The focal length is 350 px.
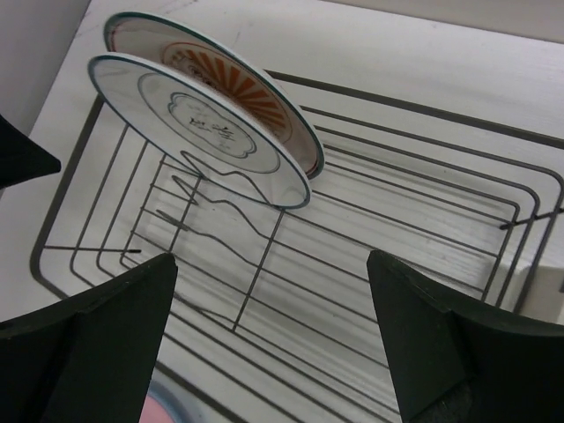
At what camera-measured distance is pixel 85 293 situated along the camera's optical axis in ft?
0.322

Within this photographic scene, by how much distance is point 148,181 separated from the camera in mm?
444

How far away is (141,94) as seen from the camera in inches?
10.82

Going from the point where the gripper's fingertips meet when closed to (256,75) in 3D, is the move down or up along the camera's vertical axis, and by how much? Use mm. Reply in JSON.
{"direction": "up", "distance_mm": 102}

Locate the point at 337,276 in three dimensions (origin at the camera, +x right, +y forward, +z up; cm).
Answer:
(5.3, 34.3, -6.1)

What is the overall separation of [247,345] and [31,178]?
0.261 metres

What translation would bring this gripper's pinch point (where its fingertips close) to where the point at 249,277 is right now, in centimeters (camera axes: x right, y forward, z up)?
(-3.1, 22.6, -4.9)

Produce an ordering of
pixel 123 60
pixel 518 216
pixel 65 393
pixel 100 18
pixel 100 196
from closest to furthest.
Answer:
1. pixel 65 393
2. pixel 123 60
3. pixel 518 216
4. pixel 100 196
5. pixel 100 18

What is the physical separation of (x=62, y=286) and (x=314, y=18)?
0.471 m

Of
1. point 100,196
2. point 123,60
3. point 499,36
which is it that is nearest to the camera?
point 123,60

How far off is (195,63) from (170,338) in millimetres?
297

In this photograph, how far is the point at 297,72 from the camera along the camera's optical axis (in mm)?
397

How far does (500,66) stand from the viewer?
32.5 cm

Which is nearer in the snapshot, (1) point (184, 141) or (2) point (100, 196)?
(1) point (184, 141)

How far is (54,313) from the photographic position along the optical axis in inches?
3.28

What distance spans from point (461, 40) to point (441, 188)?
0.498ft

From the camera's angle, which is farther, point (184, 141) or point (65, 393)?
point (184, 141)

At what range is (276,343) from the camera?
0.353m

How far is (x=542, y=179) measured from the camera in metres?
0.299

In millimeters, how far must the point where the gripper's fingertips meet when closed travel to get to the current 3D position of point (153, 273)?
49

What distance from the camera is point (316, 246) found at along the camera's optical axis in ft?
1.165

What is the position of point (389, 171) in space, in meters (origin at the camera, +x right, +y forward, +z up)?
(0.104, 0.344, 0.042)

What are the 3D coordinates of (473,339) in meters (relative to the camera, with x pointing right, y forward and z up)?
(0.036, 0.066, -0.024)

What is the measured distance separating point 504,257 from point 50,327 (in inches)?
13.04

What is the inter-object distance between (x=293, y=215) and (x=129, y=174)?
0.775ft

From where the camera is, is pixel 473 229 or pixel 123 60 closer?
pixel 123 60

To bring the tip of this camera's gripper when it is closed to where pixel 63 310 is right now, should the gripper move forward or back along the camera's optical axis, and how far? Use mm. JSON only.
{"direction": "back", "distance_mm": 64}
